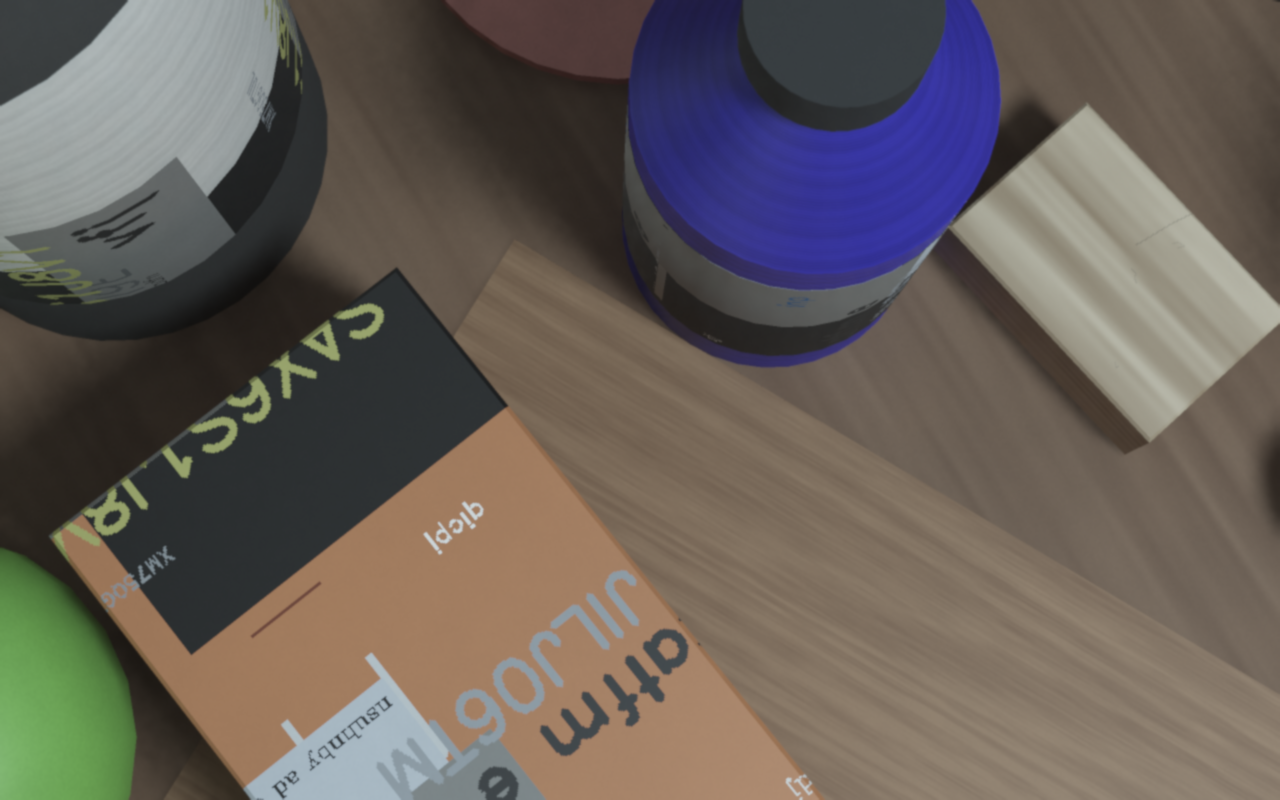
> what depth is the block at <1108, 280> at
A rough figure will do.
42 centimeters
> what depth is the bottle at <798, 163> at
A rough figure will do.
33 centimeters
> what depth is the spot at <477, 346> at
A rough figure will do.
44 centimeters
